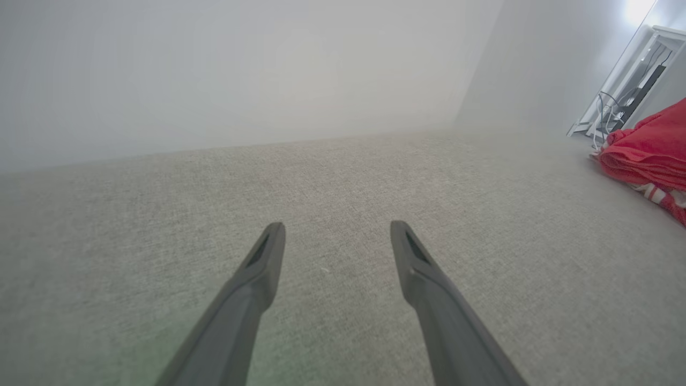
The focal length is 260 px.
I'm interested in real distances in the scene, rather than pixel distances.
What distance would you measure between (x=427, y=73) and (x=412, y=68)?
4.8 centimetres

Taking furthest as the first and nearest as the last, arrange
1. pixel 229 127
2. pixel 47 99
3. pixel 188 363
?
1. pixel 229 127
2. pixel 47 99
3. pixel 188 363

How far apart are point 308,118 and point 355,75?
0.351ft

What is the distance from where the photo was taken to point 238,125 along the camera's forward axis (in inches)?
14.92

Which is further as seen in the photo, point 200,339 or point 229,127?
point 229,127

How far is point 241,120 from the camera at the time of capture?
0.378m

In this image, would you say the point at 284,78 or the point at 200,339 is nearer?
the point at 200,339

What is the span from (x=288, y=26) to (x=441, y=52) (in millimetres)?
324

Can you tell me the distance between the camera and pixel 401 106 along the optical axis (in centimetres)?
53.2

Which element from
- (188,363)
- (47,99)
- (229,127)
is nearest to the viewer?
(188,363)

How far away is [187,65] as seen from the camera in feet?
1.014

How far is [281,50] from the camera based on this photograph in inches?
14.02

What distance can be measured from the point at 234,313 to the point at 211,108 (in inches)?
13.55

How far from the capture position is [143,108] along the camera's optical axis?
1.012 feet

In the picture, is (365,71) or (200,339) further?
(365,71)

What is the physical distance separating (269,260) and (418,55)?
1.680ft

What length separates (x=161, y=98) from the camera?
1.028 ft

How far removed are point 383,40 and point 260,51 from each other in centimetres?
20.8

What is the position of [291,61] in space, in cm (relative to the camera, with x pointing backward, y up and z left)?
(-37.1, 17.6, 7.0)

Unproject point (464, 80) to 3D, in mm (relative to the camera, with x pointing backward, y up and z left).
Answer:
(-594, 241, -280)

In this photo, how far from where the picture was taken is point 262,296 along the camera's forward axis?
79 millimetres

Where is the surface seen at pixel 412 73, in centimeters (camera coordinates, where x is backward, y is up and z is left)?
(-50.4, 21.7, -13.8)

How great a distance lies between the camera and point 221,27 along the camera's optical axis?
1.004ft
